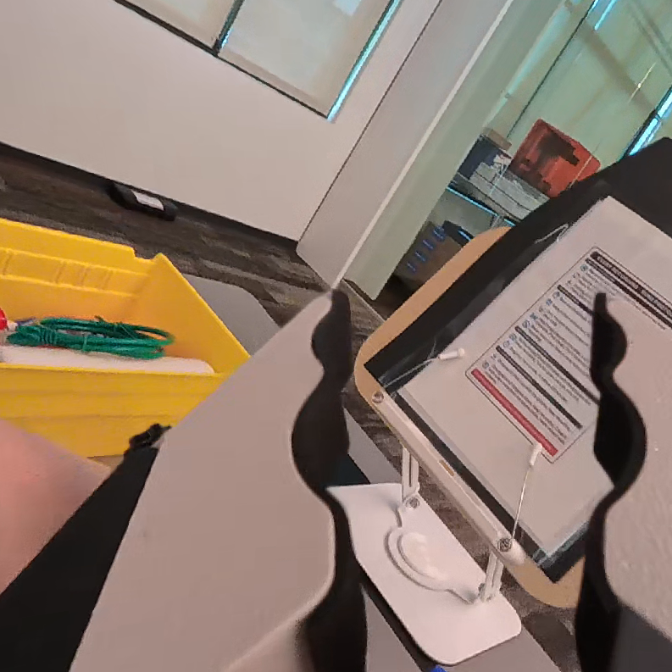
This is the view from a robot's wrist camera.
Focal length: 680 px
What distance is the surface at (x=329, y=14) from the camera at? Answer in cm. around 347.0 centimetres
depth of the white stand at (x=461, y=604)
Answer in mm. around 678 millimetres
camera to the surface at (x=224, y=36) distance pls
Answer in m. around 3.291 metres
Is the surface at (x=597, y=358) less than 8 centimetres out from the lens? no
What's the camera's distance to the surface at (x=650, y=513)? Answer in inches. around 2.9 inches
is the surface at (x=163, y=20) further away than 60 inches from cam yes
